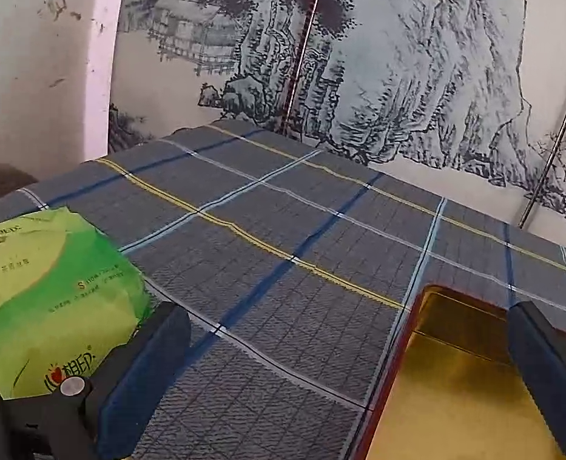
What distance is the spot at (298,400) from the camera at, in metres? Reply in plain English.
The distance between the lens and the spot at (298,400) is 0.202 metres.
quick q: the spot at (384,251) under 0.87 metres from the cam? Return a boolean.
True
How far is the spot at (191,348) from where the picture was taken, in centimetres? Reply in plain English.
The spot at (191,348) sits 21.8 centimetres from the camera.
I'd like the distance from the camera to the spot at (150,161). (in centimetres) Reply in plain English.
The distance from the camera to the spot at (150,161) is 42.3 centimetres.
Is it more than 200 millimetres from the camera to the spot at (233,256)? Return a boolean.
True
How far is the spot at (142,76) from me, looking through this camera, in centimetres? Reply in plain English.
From where the picture was taken, the spot at (142,76) is about 77.5 centimetres away.
